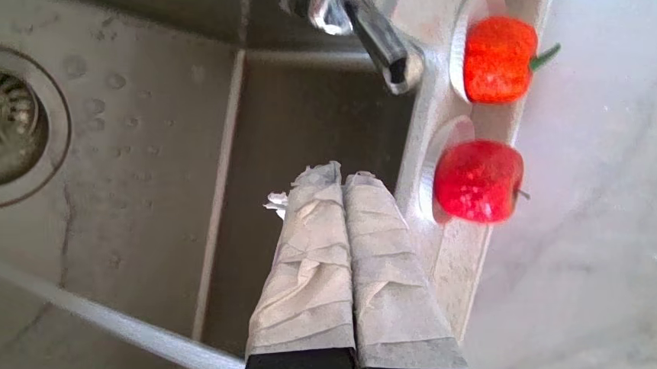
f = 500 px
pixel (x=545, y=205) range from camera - 51 cm
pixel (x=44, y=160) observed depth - 36 cm
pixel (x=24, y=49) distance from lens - 33 cm
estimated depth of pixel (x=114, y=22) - 39 cm
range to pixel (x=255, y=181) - 52 cm
